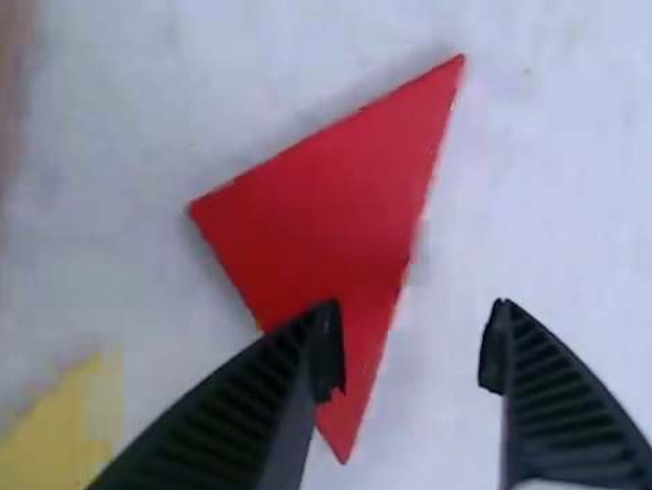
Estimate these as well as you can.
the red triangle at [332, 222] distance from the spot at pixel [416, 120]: 27 mm
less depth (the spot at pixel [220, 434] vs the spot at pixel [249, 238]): the spot at pixel [220, 434]
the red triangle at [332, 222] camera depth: 130 mm
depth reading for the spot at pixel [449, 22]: 128 mm
